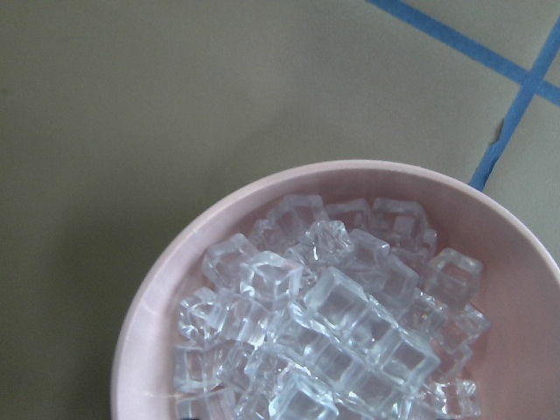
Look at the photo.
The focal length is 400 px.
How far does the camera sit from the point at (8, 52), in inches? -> Around 9.7 inches
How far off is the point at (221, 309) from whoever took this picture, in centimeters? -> Around 20.3 centimeters
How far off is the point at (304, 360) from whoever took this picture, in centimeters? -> Around 20.7 centimeters
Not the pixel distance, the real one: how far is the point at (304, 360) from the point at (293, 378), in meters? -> Around 0.011 meters
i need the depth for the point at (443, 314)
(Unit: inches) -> Around 8.7 inches
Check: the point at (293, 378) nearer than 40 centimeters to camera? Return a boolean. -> True
